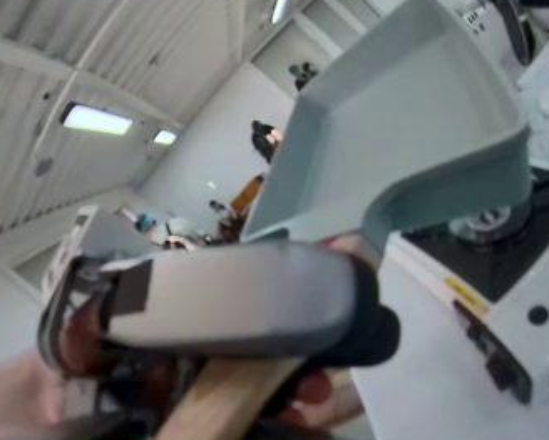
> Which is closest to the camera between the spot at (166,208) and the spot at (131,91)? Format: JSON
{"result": "spot at (131,91)"}
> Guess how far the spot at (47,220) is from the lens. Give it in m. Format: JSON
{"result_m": 2.56}
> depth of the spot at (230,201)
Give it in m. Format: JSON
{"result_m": 5.92}
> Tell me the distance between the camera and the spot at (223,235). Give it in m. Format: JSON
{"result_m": 5.90}
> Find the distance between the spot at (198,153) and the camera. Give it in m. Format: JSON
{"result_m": 5.60}
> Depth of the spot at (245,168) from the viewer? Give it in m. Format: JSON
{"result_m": 5.84}
